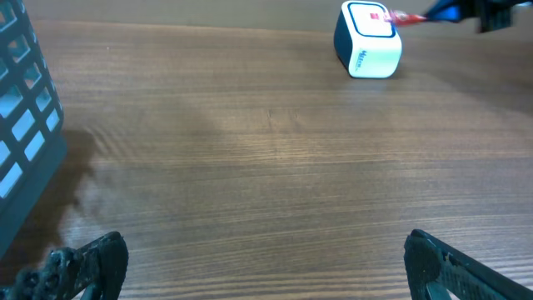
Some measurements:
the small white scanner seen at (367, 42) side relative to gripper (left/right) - Right
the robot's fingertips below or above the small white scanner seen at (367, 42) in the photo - Below
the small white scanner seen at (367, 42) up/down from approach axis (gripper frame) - Up 3.9 cm
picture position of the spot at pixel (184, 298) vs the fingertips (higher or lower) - Lower
